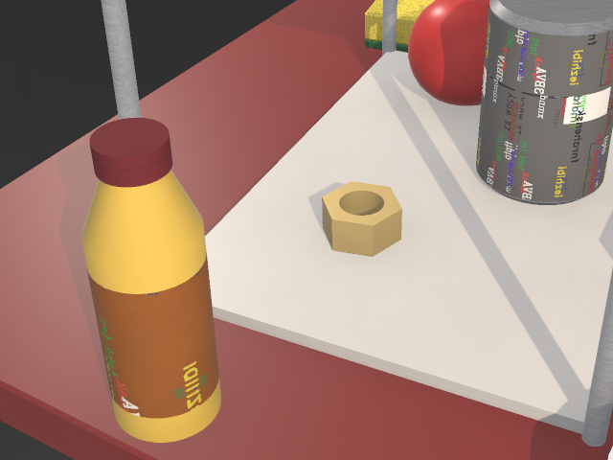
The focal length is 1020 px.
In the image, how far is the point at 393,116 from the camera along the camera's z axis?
666mm

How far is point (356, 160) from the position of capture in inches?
24.48

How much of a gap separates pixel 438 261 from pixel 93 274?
0.20m

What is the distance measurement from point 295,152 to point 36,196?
158mm

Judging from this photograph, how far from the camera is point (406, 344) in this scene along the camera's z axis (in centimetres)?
48.4

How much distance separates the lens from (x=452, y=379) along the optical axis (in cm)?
46.4

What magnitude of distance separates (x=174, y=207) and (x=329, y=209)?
0.16 meters

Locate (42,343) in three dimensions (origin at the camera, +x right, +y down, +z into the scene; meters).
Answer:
(-0.130, 0.056, 0.503)

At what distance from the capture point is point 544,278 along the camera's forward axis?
52.3 centimetres

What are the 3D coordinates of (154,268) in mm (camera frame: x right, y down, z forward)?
(-58, 15, 393)

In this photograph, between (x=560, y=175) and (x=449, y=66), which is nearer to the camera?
(x=560, y=175)

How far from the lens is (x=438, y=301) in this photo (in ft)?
1.67

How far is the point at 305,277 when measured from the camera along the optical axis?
52.9 centimetres

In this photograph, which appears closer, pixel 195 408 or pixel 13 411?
pixel 195 408

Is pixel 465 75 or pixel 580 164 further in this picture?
pixel 465 75

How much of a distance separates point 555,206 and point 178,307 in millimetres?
258

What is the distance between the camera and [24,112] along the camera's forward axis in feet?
8.48

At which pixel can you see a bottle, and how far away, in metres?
(150,286), 0.397 metres
